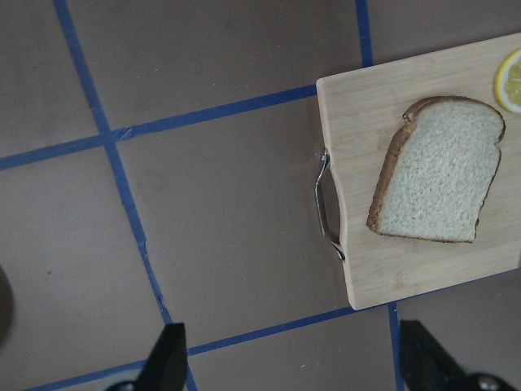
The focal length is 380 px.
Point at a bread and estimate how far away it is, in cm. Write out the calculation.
Pixel: (444, 155)
Opposite edges: (419, 238), (461, 97)
Size in the image = √((461 − 419)² + (238 − 97)²) = 147 px
Actual size ≈ 13.1 cm
Depth = focal length × actual size ÷ size in the image = 380 × 13.1 ÷ 147 = 33.9 cm
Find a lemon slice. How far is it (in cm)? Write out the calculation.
Pixel: (509, 75)
Opposite edges: (507, 57), (507, 109)
Size in the image = 109 − 57 = 52 px
Actual size ≈ 4.5 cm
Depth = focal length × actual size ÷ size in the image = 380 × 4.5 ÷ 52 = 32.9 cm
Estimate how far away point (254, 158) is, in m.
0.346
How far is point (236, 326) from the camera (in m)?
0.401
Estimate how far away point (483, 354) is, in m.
0.451
